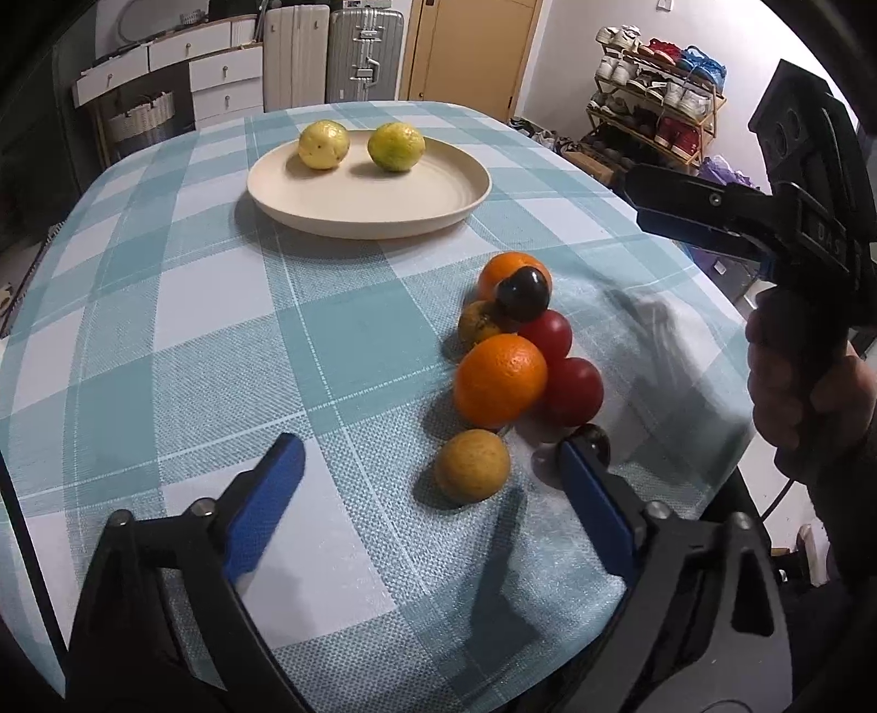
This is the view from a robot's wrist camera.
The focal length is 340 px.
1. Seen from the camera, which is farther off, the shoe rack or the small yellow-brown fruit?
It would be the shoe rack.
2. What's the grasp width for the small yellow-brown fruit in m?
The small yellow-brown fruit: about 0.030 m.
